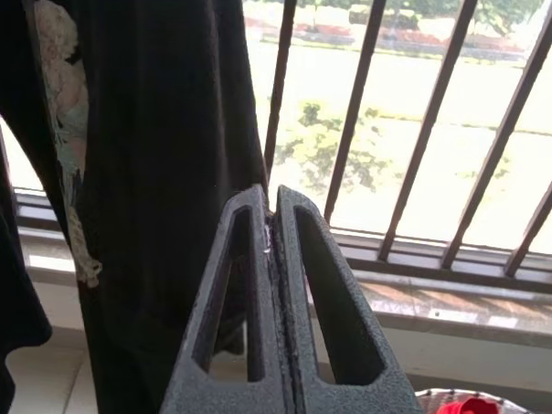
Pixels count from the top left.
Distance of the surface at column 424, row 250 from the lens (centimeters)? Just the number. 125.1
In this picture, how far from the camera is the surface at column 42, row 228 (centimeters)? Just the number. 121.2
How far from the camera would you say the surface at column 483, row 19 is (centimeters)? Just the number. 93.0
In three-dimensional space, how far apart are the surface at column 424, row 250 and the surface at column 396, row 277 (centimeters)? Just the number. 7.9
Distance of the surface at column 510, row 33 from camera < 40 centimetres? Write 1 for yes and 0 for no. 0
Work out how far the surface at column 523, row 53 is from the camera's viewpoint. Report lengths in centimeters. Just the number. 96.4
Please report the distance between the lens and the surface at column 524, row 231. Report lengths in centimeters. Just the number. 119.4
how far between the surface at column 510, row 33 and the surface at column 524, row 231
Report lengths in centimeters. Just the number. 41.7
